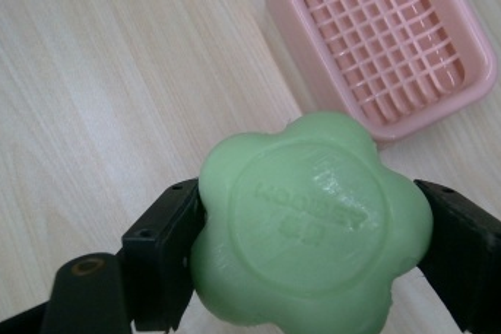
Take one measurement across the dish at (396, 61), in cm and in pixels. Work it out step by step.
Actual span ~ 9.9 cm
Edge pixels: (301, 70), (495, 70)
Span in the image = 495 - 301 = 194 px
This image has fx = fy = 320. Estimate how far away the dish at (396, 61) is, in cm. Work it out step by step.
Distance = focal length * actual span / span in the image = 320 * 9.9 / 194 = 16.3 cm
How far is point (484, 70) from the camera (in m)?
0.161
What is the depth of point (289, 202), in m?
0.072
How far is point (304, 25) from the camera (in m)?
0.158
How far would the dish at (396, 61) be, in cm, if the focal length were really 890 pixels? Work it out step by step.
Distance = focal length * actual span / span in the image = 890 * 9.9 / 194 = 45.4 cm
